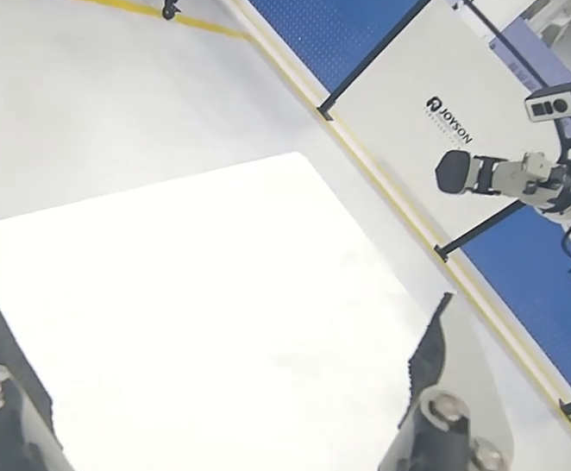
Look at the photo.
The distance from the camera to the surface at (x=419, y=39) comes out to 3.07 m.
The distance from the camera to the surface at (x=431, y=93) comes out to 3.12 m.
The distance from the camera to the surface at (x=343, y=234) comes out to 0.83 m.
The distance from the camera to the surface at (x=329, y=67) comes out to 3.40 m.
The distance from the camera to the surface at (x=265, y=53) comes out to 3.42 m.
